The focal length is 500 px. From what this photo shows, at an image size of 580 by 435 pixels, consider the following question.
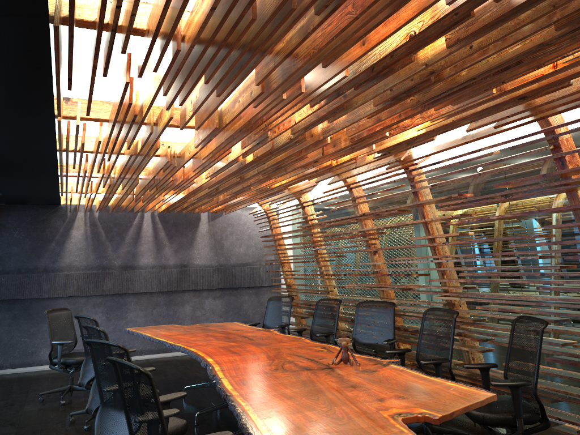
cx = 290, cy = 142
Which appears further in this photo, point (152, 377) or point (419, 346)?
point (419, 346)

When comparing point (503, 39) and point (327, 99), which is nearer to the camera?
point (503, 39)

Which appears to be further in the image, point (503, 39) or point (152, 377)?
point (503, 39)

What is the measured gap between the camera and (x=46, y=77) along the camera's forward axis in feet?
11.3

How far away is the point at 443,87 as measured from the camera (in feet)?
11.8

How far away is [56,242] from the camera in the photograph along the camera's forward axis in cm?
983

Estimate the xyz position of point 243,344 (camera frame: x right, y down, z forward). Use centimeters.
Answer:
(-56, 242, 597)

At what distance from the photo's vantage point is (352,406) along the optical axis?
10.6ft

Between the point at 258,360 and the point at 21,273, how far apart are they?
21.7 feet

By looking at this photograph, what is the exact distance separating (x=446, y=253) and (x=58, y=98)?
444 centimetres

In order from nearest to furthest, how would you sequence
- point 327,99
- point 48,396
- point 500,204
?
point 327,99
point 500,204
point 48,396

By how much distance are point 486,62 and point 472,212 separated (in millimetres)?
3789

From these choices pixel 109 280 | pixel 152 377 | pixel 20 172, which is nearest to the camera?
pixel 152 377

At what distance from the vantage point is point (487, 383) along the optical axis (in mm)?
4338

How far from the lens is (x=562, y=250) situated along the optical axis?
13.4 ft

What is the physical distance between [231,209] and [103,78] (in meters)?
6.38

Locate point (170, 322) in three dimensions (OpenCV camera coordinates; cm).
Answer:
(-248, 374, 1033)

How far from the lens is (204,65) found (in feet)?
9.94

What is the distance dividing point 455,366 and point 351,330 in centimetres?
208

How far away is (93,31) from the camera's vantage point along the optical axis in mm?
3911

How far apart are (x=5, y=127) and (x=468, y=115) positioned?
4.15m

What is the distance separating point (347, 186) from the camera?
713 centimetres

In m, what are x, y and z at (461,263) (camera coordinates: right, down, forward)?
(2.30, 1.62, 6.68)
